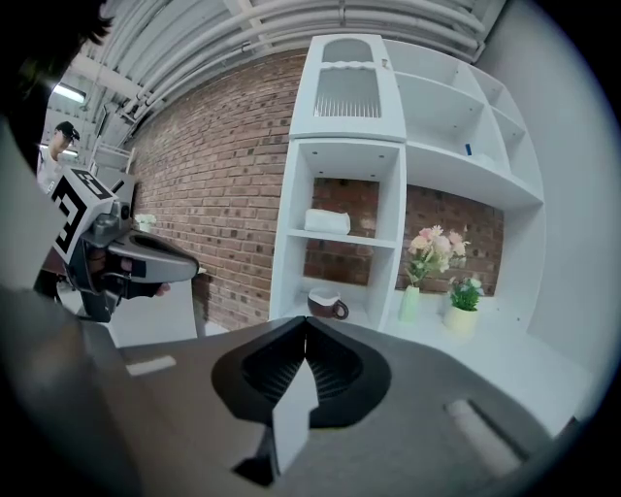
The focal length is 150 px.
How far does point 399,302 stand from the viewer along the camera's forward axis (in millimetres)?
502

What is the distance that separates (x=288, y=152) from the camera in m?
0.348

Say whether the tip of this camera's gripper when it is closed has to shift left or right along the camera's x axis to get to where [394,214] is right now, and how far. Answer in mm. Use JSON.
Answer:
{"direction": "right", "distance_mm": 214}

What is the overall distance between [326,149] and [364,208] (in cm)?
32.6

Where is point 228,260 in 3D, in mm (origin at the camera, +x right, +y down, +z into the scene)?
(-449, 80, 753)

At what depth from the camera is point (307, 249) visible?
0.659m

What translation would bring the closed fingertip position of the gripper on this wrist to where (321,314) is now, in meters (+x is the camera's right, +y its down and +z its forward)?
(0.041, 0.137, 0.283)

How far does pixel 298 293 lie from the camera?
53.8cm

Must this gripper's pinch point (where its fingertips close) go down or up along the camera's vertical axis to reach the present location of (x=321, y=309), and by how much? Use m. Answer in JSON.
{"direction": "down", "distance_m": 0.120}

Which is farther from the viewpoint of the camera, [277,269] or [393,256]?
[277,269]

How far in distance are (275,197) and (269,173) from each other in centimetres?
13.7

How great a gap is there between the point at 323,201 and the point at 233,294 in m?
0.696

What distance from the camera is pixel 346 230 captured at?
0.325 metres

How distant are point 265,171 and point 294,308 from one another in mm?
654

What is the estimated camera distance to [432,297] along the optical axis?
0.473 metres

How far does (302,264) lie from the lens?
0.543m

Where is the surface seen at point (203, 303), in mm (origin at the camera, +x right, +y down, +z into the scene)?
(-705, 380, 816)

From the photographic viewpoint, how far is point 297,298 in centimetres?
51.2

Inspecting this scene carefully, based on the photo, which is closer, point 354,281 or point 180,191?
point 354,281

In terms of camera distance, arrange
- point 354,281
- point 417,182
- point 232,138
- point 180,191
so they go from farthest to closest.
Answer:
point 180,191 > point 232,138 > point 354,281 > point 417,182

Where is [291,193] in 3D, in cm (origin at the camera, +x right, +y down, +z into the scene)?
(-4.4, -13.0, 34.9)

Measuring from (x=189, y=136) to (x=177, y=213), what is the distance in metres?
0.644

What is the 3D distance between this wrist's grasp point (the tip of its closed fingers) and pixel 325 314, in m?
0.316

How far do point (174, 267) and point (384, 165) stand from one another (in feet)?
1.718

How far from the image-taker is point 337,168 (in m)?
0.454

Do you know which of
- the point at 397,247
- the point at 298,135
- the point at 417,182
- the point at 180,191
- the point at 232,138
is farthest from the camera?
the point at 180,191

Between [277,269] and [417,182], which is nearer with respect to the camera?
[277,269]
